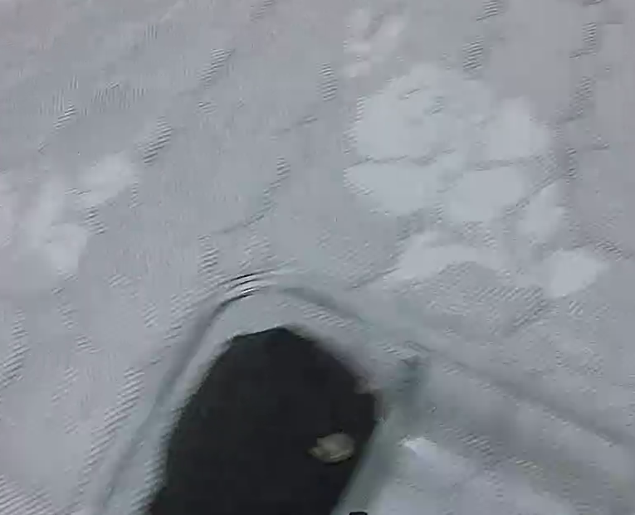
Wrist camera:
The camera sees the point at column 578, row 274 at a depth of 28.7 centimetres.
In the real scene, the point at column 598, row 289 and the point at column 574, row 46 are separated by 19.4 centimetres, point to point.
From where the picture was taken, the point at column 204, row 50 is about 37.5 centimetres away.
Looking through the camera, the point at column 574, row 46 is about 38.3 centimetres away.
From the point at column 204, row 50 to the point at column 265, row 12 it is 5.2 centimetres.
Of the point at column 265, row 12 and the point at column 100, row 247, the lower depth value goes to the point at column 100, row 247.
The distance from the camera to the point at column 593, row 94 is 35.8 centimetres.
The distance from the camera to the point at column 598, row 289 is 28.3 centimetres.
